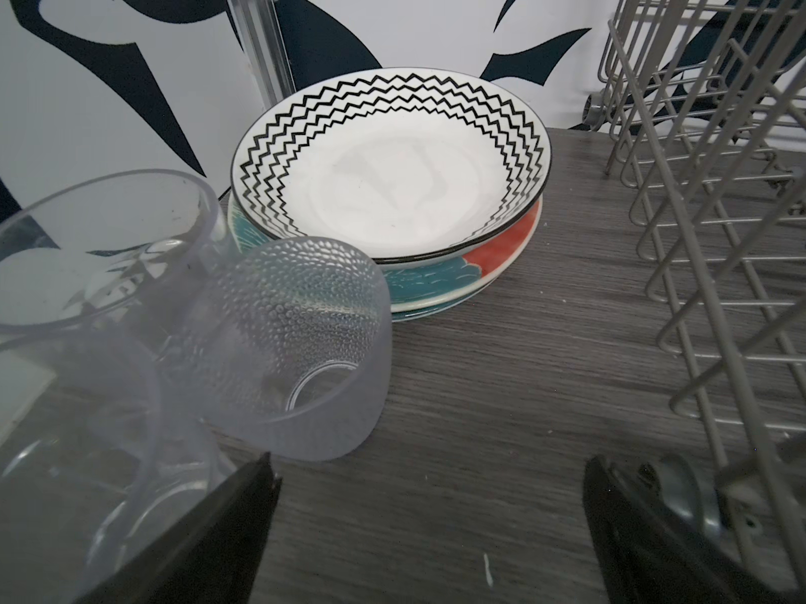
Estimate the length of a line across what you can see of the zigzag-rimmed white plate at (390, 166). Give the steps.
Actual size ≈ 19.9 cm
Edges: (232, 175), (551, 157)
Size in pixels = √((551 − 232)² + (175 − 157)²) = 320 px
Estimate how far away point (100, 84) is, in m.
0.25
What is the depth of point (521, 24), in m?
0.33
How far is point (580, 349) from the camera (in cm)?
19.6
